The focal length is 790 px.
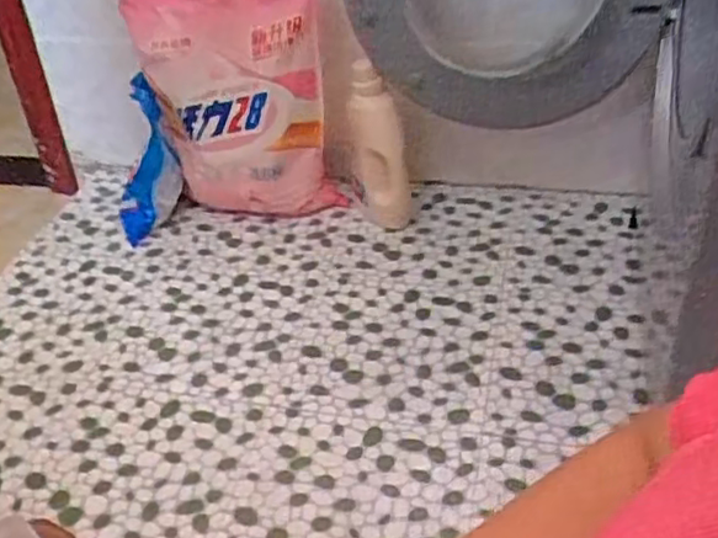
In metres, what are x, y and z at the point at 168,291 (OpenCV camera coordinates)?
(-0.339, 0.039, 1.392)

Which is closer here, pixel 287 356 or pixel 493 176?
pixel 287 356

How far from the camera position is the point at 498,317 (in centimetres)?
128.4

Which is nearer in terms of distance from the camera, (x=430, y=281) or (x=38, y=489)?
(x=38, y=489)

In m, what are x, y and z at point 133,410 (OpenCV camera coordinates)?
(-0.331, 0.208, 1.152)

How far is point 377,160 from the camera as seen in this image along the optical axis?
1.495 metres

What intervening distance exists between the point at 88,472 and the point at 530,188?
96.2cm

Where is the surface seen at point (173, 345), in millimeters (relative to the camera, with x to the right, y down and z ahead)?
(-302, 124, 1274)

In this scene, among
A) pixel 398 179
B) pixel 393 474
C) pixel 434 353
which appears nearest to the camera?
pixel 393 474

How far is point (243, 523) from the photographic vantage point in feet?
3.226

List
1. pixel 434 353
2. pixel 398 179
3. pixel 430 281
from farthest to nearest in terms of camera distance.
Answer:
pixel 398 179
pixel 430 281
pixel 434 353

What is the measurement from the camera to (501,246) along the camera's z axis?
1.449 m

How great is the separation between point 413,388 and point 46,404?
553 mm

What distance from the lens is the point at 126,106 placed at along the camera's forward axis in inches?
66.21

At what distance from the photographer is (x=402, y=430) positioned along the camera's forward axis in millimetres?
1091

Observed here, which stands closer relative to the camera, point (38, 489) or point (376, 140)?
point (38, 489)

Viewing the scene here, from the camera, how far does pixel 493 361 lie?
3.908 feet

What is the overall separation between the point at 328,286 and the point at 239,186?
29.9cm

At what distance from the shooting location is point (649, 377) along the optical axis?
1137 millimetres

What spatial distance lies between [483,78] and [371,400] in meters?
0.544

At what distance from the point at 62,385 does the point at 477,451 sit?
0.636 metres

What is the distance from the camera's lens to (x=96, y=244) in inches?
60.65

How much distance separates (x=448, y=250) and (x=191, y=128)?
0.537 meters
